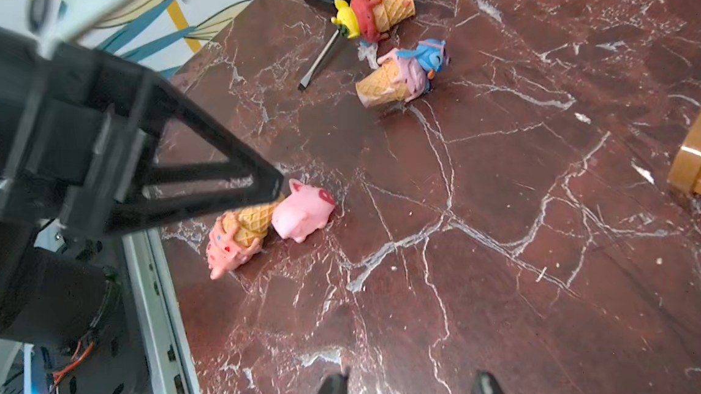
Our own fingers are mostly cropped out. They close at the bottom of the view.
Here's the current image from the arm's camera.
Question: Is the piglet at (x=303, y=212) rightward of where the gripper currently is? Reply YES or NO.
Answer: NO

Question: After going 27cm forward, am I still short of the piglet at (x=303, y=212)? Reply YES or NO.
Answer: NO

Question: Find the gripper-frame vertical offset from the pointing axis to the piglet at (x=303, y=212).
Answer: down by 7.6cm

